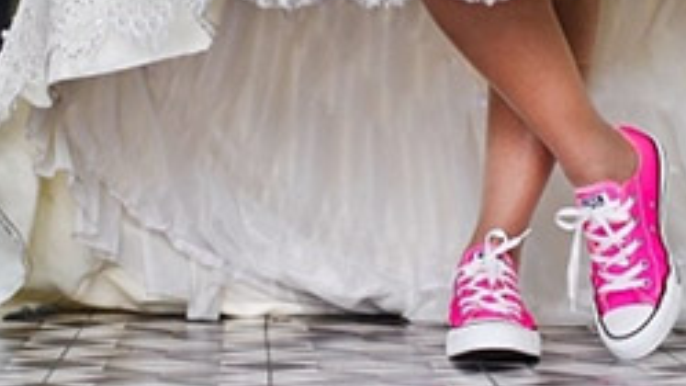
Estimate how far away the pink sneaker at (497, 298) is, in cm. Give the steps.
Edge pixels: (493, 230), (493, 362)
True span parallel to the image plane ≈ 12.6 cm
Apparent span = 362 - 230 = 132 px
Focal length ≈ 2320 px
Depth = focal length * true span / apparent span = 2320 * 12.6 / 132 = 221.5 cm
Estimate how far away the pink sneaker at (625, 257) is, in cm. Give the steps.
Edge pixels: (616, 127), (641, 359)
True span parallel to the image plane ≈ 22.7 cm
Apparent span = sqrt((641 - 616)^2 + (359 - 127)^2) = 233 px
Depth = focal length * true span / apparent span = 2320 * 22.7 / 233 = 226.0 cm
